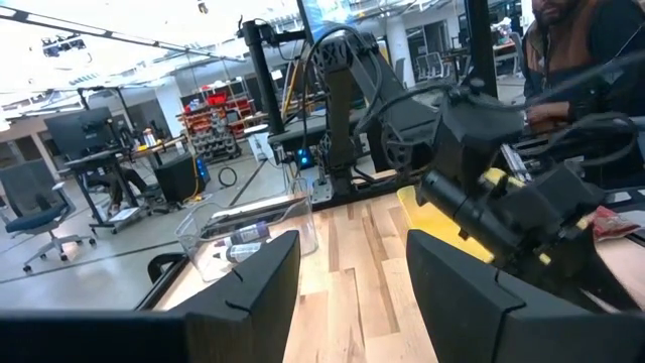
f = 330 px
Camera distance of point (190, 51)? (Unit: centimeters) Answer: I'd estimate 461.2 centimeters.
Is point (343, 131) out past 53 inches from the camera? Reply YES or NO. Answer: NO.
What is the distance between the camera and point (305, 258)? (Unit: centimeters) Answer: Close to 58.8 centimeters.
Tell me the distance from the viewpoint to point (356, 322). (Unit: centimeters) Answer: Maybe 41.0 centimeters.
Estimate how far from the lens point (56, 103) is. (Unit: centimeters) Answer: 448.1 centimeters, roughly.
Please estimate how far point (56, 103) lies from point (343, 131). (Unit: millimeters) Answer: About 5449 millimeters apart.
